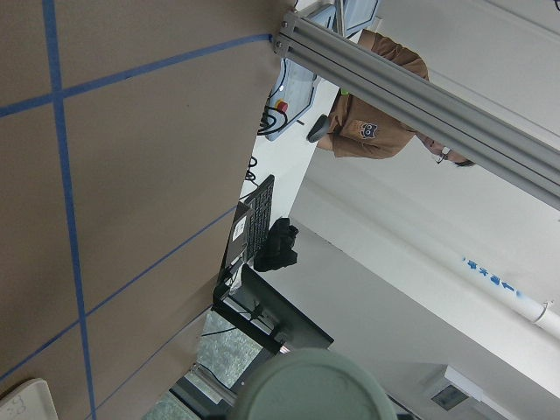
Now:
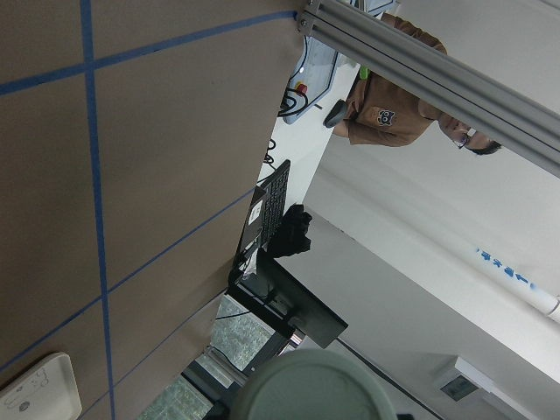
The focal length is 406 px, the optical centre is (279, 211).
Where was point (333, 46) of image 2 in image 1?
[309, 68]
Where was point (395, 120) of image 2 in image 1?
[377, 133]
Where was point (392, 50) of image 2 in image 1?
[366, 71]
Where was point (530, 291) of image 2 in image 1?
[516, 299]
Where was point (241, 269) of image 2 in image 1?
[228, 285]
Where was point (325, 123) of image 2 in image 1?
[308, 138]
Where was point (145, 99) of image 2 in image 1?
[118, 124]
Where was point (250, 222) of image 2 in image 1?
[234, 238]
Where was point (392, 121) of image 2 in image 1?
[375, 134]
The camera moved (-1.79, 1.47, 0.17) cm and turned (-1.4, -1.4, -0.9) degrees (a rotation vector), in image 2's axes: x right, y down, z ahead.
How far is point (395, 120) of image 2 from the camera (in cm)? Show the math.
In image 1: (377, 133)
Lens distortion: small
Corrected for the turn = (377, 133) rotated by (1.4, 1.4, 0.9) degrees = (389, 124)
Disparity in x = 389 - 395 = -6 px, too small to triangulate
Depth by eye ≈ 164.1 cm
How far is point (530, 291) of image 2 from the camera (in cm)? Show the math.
In image 1: (516, 299)
Lens distortion: small
Corrected for the turn = (516, 299) rotated by (1.4, 1.4, 0.9) degrees = (527, 294)
Disparity in x = 527 - 530 = -3 px, too small to triangulate
Depth by eye ≈ 236.6 cm
